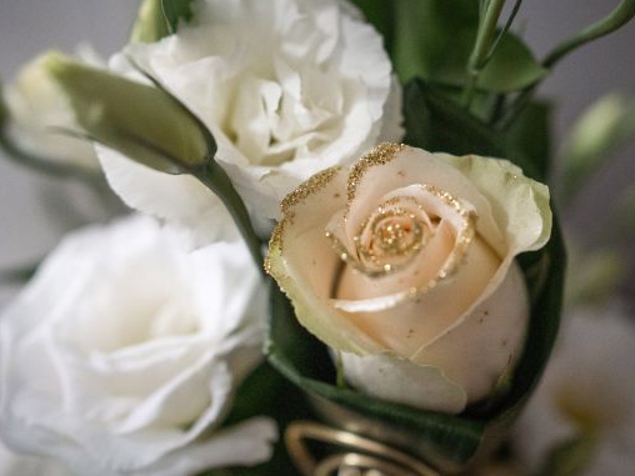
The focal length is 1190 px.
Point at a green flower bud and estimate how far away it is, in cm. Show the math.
Pixel: (133, 118)
Edges: (44, 65), (209, 161)
Apparent size = √((209 − 44)² + (161 − 65)²) = 191 px
Real size ≈ 2.9 cm
Distance = focal length × real size / apparent size = 1190 × 2.9 / 191 = 18.1 cm
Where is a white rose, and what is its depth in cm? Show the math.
Pixel: (265, 94)
Edges: (108, 176), (378, 34)
Apparent size = √((378 − 108)² + (176 − 34)²) = 305 px
Real size ≈ 5.3 cm
Distance = focal length × real size / apparent size = 1190 × 5.3 / 305 = 20.7 cm
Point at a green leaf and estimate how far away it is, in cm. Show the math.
Pixel: (391, 415)
Edges: (269, 335), (469, 455)
Apparent size = √((469 − 269)² + (455 − 335)²) = 233 px
Real size ≈ 4.1 cm
Distance = focal length × real size / apparent size = 1190 × 4.1 / 233 = 20.9 cm
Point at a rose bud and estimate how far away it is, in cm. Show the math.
Pixel: (414, 271)
Edges: (296, 189), (521, 346)
Apparent size = √((521 − 296)² + (346 − 189)²) = 274 px
Real size ≈ 4.4 cm
Distance = focal length × real size / apparent size = 1190 × 4.4 / 274 = 19.1 cm
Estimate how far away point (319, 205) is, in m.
0.191
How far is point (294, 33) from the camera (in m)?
0.212
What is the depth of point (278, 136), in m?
0.207
